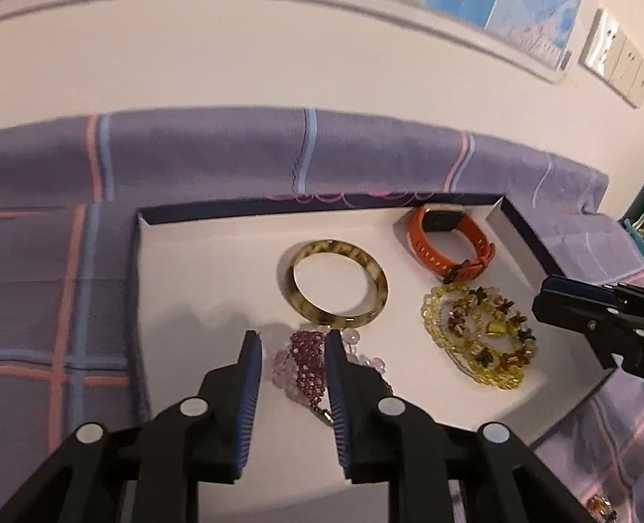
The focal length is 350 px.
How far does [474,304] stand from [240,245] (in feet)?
0.52

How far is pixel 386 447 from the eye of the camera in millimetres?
70

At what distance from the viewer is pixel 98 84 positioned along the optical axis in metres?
0.20

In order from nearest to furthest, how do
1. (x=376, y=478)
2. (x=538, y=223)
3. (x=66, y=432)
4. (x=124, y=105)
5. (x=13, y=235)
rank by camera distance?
1. (x=376, y=478)
2. (x=66, y=432)
3. (x=13, y=235)
4. (x=124, y=105)
5. (x=538, y=223)

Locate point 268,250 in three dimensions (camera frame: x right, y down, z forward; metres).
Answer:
(-0.033, -0.007, 0.211)

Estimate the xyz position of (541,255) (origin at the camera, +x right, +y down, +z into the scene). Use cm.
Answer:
(18.9, -0.4, 25.6)

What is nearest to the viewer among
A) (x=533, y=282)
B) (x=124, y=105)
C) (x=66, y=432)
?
(x=66, y=432)

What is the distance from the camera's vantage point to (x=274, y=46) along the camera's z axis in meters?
0.22

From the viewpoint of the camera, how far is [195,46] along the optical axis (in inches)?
8.02

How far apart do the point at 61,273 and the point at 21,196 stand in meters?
0.12

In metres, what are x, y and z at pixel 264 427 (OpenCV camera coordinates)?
(-0.025, 0.077, 0.146)

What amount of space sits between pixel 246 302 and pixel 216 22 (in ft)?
0.64

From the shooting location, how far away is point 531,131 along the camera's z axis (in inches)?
14.16

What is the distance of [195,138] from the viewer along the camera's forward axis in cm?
23.8

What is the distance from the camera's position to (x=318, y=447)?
0.15 metres

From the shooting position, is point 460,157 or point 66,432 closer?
point 66,432

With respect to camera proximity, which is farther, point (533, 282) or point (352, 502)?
point (533, 282)

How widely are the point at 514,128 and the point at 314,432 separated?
1.285 ft

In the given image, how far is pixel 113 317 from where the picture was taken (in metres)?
0.16

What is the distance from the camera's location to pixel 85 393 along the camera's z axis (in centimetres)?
12.9

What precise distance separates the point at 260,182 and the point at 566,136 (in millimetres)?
433

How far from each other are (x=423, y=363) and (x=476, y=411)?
0.149 feet

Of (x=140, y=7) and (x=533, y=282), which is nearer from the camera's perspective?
(x=140, y=7)
